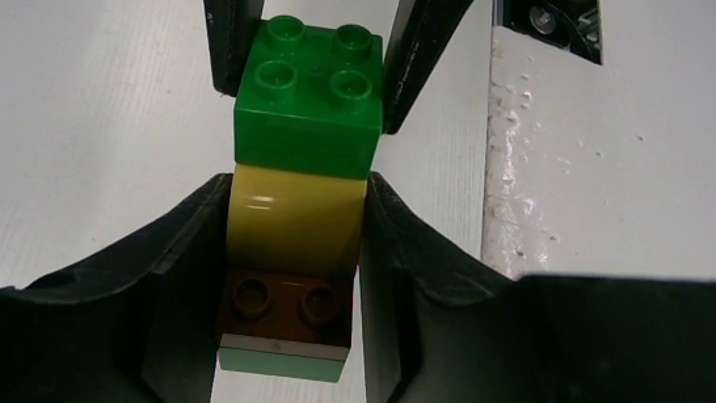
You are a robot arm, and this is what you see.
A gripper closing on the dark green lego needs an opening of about 3.0cm.
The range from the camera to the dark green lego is 10.6cm.
